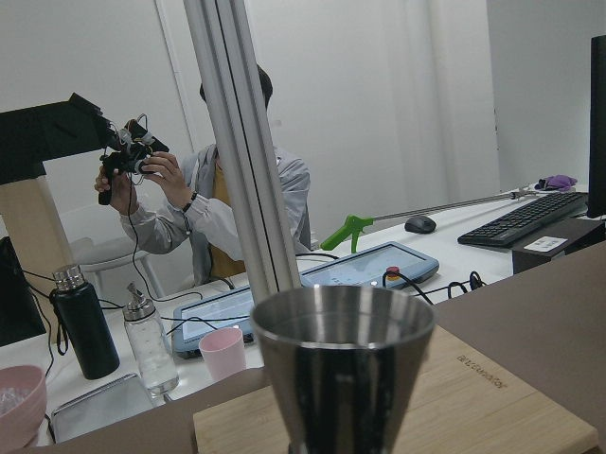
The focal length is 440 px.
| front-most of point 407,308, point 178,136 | point 407,308 |
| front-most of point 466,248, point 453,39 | point 466,248 |
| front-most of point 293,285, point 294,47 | point 293,285 |
